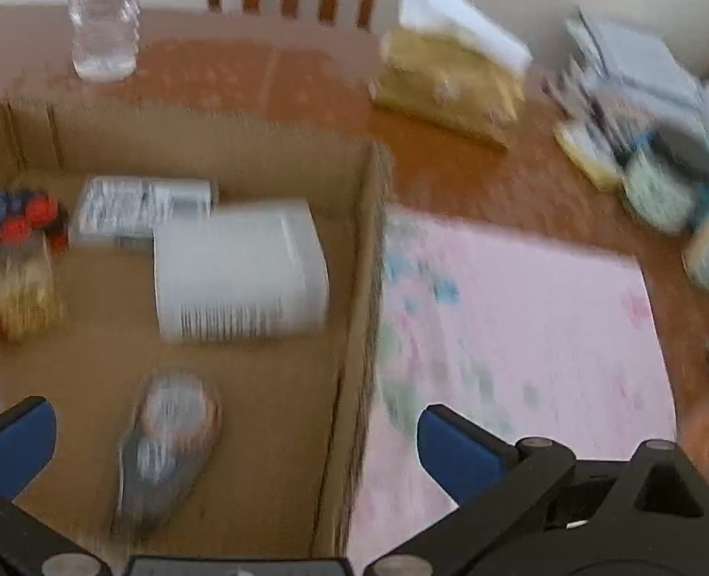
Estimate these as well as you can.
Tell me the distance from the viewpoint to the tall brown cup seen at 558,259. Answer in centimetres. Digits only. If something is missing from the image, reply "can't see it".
can't see it
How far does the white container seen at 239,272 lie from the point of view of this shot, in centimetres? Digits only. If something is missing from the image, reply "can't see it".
26.3
